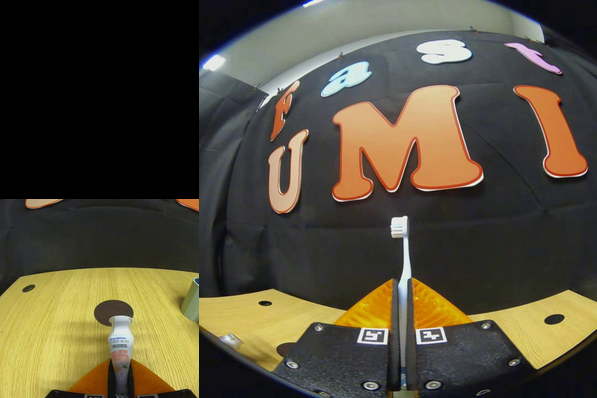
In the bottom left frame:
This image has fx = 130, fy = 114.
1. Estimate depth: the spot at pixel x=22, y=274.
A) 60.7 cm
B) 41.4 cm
A
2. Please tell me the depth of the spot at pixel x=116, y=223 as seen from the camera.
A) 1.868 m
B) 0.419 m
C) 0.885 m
B
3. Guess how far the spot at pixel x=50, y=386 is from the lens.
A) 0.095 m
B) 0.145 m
B
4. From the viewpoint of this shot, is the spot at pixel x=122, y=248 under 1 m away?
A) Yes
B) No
A
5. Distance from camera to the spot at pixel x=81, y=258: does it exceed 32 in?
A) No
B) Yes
A
